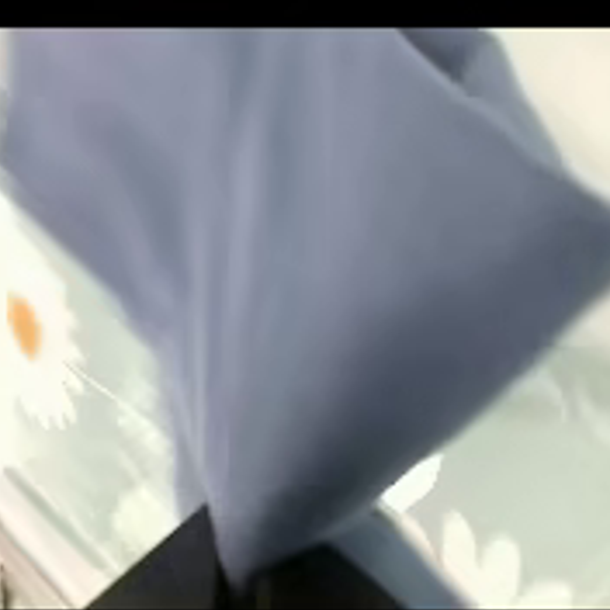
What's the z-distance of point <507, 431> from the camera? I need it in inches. 10.1
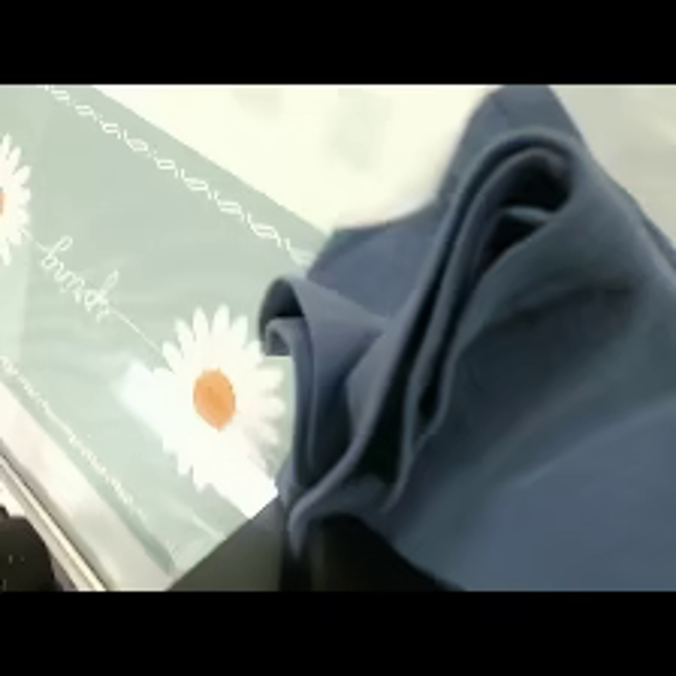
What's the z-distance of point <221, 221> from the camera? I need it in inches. 18.3
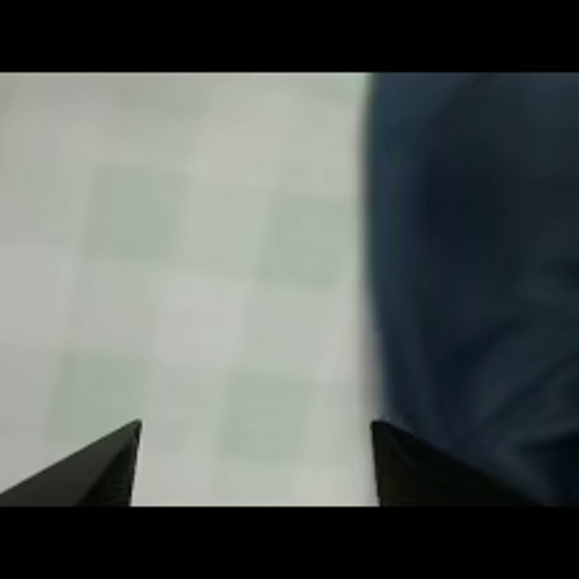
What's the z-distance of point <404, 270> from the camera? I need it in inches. 11.5
